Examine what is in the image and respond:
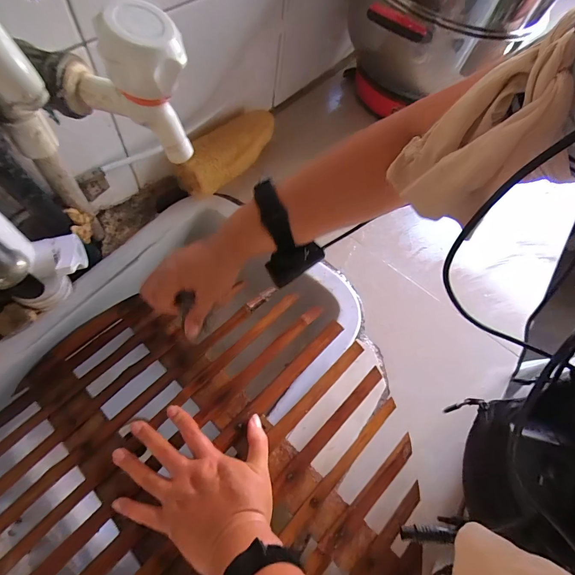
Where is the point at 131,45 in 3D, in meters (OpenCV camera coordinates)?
(-0.075, -0.116, 0.154)

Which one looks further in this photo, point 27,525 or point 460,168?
point 27,525

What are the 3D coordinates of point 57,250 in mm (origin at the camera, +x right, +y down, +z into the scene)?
(-260, -41, 363)

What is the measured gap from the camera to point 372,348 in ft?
1.492

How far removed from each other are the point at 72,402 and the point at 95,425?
0.149 feet

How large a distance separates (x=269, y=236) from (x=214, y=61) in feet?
1.533

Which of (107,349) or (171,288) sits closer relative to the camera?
(171,288)

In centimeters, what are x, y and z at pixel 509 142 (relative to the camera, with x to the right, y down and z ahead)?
(14.3, -9.3, 20.7)

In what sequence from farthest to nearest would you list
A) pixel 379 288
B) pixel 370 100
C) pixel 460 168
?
pixel 370 100
pixel 379 288
pixel 460 168

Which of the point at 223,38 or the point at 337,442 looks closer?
the point at 337,442

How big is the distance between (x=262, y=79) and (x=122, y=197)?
0.439 metres

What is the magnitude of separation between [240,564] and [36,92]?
0.332 metres

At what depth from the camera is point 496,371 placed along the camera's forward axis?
1.484ft

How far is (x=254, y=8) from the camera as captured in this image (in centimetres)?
49.2

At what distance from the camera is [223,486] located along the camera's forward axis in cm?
30.4

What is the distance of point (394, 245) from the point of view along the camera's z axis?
0.548m

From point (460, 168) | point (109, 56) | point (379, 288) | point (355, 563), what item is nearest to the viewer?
point (109, 56)

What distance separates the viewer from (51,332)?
42.2cm

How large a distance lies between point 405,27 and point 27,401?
27.65 inches

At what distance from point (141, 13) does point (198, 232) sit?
34.5cm

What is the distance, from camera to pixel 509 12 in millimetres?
487

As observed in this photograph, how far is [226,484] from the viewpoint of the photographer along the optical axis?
1.000 feet

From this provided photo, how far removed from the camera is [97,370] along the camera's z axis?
0.401m
